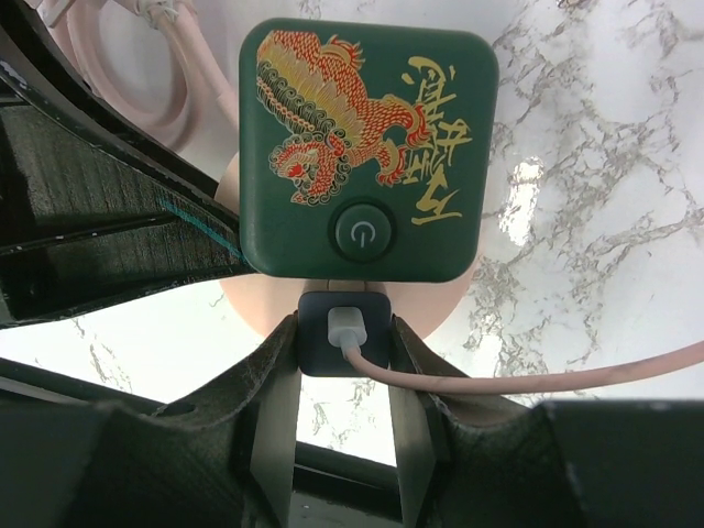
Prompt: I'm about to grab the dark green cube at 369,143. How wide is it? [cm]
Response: The dark green cube at 369,143: about 6.1 centimetres.

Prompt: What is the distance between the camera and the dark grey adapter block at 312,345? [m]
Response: 0.130 metres, roughly.

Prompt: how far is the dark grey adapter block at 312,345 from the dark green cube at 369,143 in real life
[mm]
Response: 62 millimetres or so.

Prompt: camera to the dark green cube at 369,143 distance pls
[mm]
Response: I'd estimate 104 millimetres.

